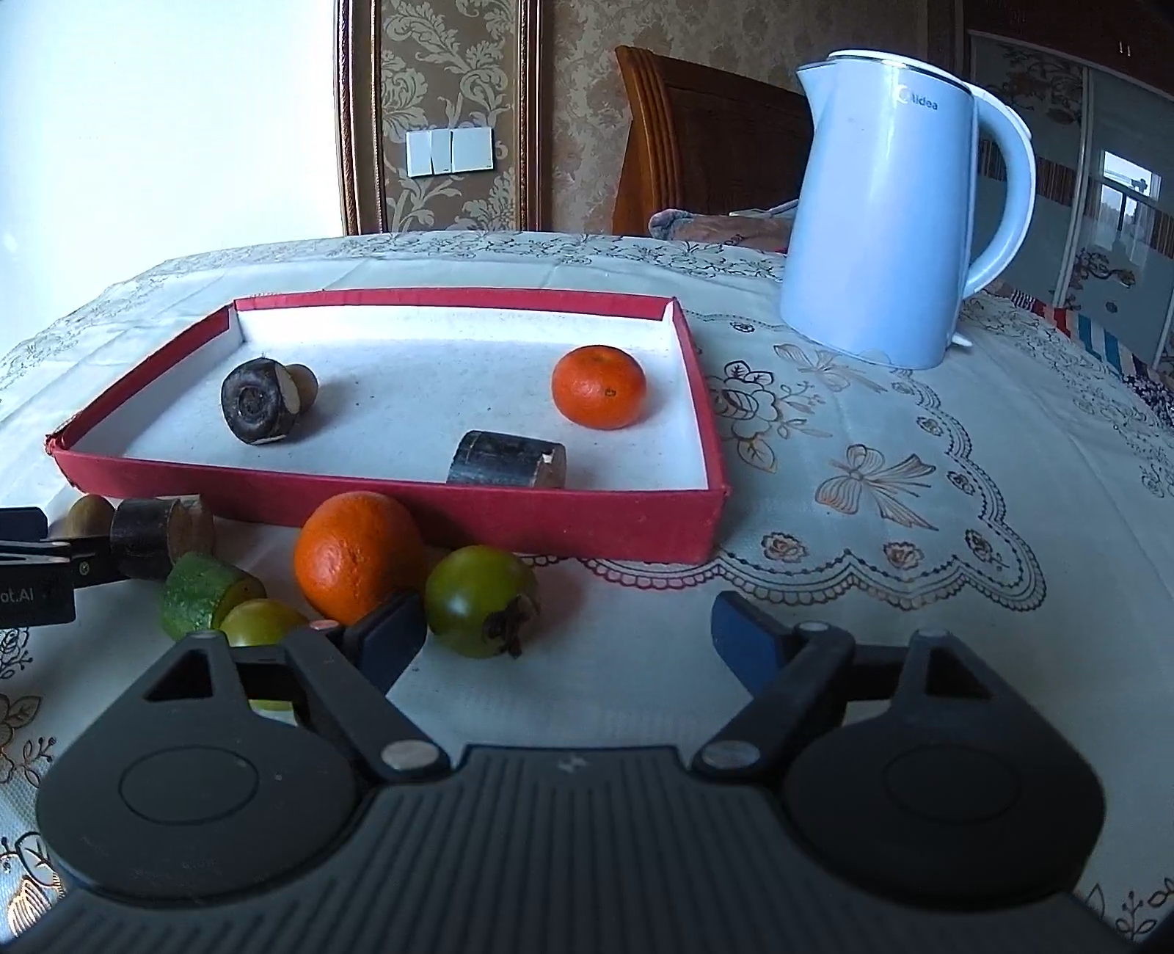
Before I do anything, I need to know how wide the tangerine at pixel [596, 382] is. Reply in plain English. Around 0.044 m across.
Which of these two is further from the camera: the green tomato at pixel [478, 594], the embroidered white cloth? Reply in plain English. The embroidered white cloth.
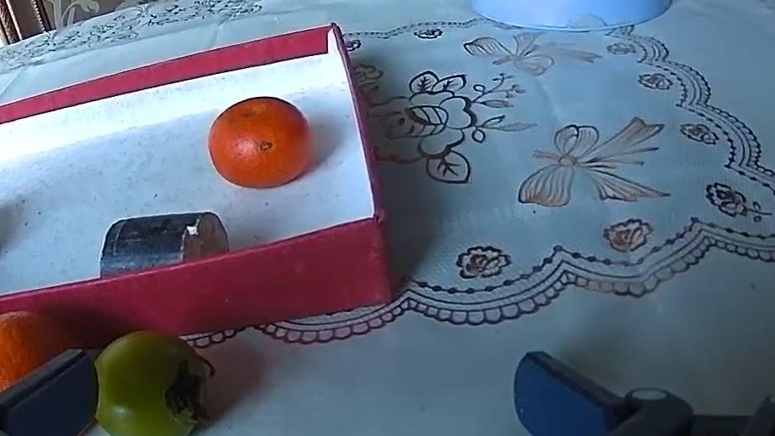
Which of these two is further from the camera: the green tomato at pixel [152, 378], the embroidered white cloth? Reply in plain English. The embroidered white cloth.
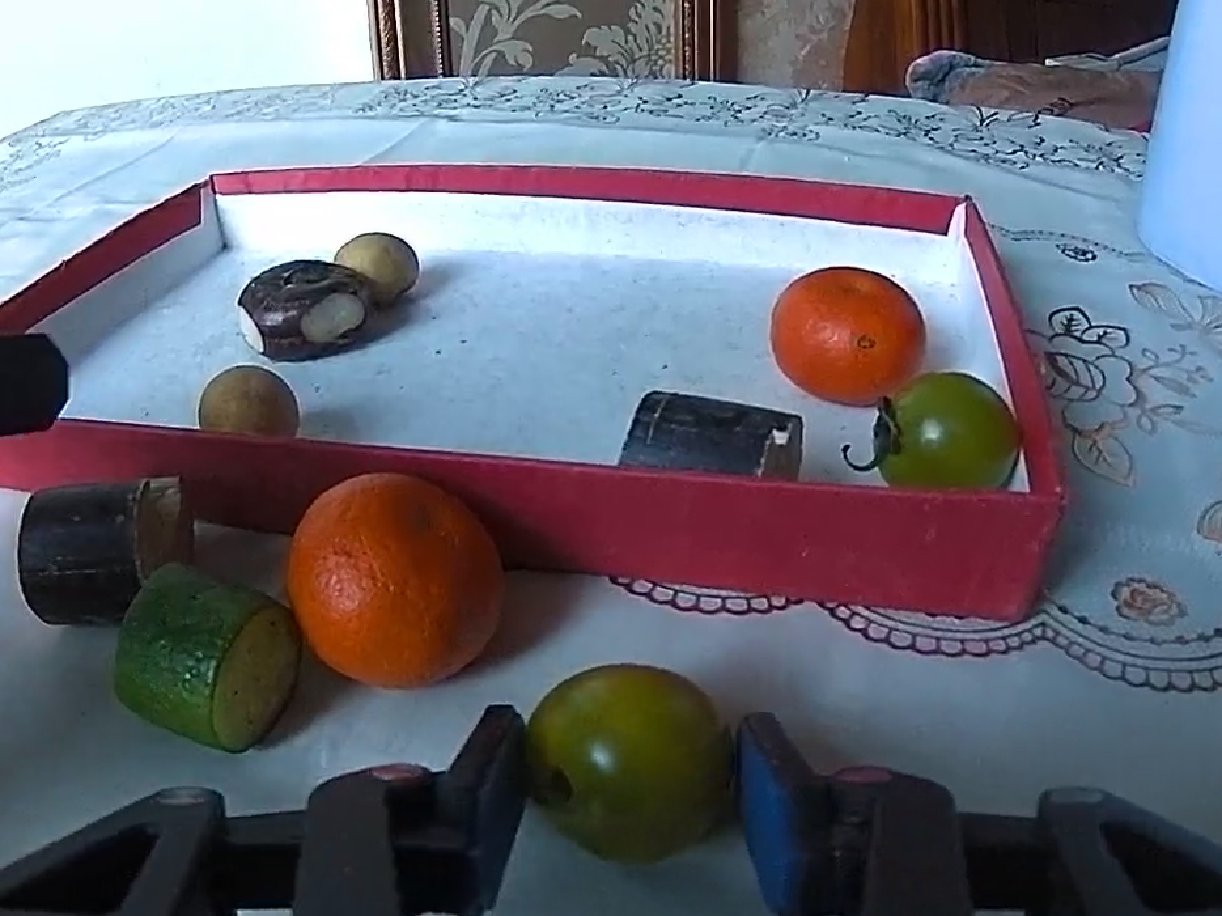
Which of these two is further from the camera: the red-walled tray, the green fruit at pixel [629, 749]? Reply in plain English. The red-walled tray.
